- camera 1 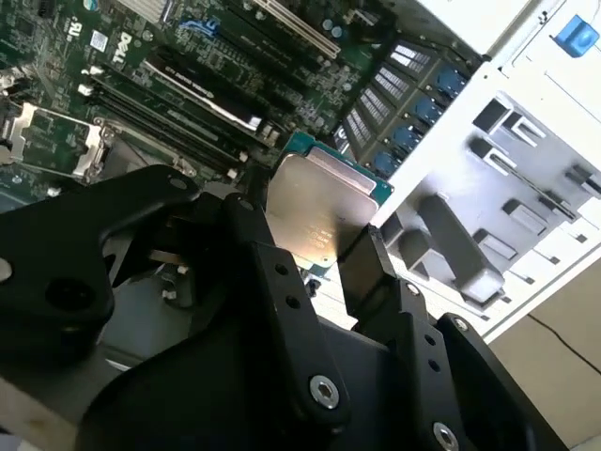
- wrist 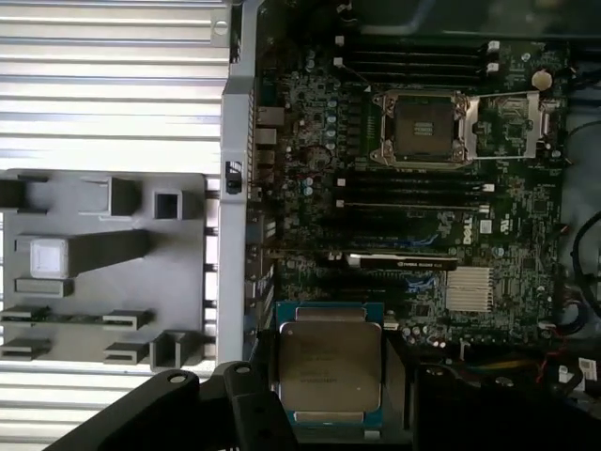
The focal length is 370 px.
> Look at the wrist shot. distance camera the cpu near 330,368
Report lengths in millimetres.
156 mm
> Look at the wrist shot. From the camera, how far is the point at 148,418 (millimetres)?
85 mm
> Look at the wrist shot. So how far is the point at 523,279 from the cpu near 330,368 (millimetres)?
308 mm
